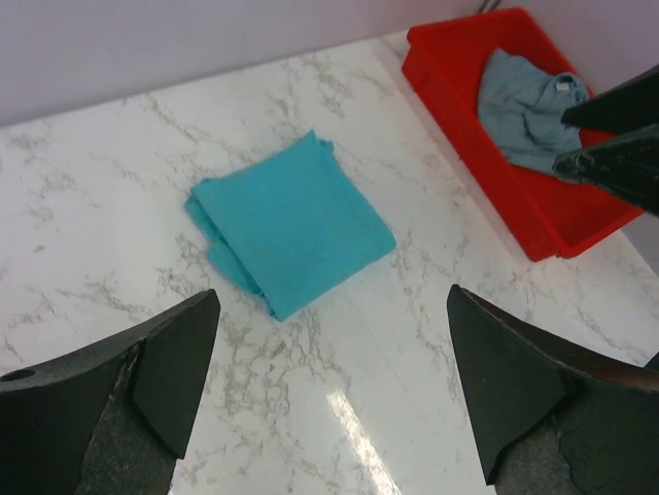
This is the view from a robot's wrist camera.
1. On which side of the turquoise cloth @ [289, 226] do the gripper's jaws appear in the photo, left or right?
right
2. In the wrist camera image, which vertical direction is the turquoise cloth @ [289, 226] from the marble? Reply with down or up.
up
3. gripper goes 600 mm forward, fingertips short of the turquoise cloth @ [289, 226]? Return a boolean.
false
